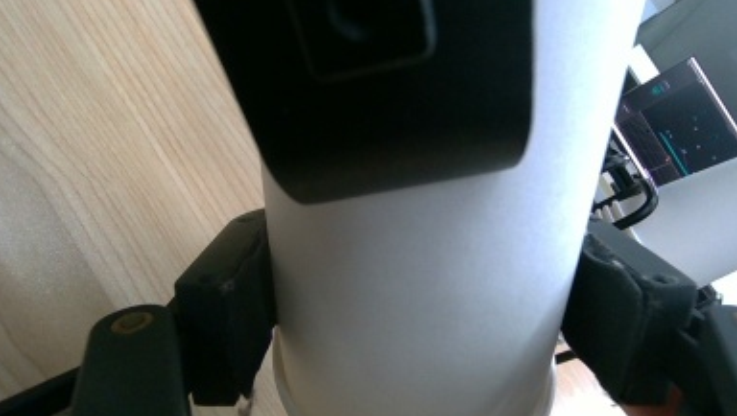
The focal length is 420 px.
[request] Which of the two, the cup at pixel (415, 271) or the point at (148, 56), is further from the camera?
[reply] The point at (148, 56)
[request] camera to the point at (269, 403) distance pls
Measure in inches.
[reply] 5.2 inches
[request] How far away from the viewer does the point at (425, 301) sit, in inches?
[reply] 2.4 inches
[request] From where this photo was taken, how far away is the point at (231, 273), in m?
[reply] 0.067 meters
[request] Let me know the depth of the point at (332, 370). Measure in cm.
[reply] 7.1 centimeters
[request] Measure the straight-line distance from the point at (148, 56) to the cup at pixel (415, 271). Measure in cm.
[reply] 17.0 centimeters
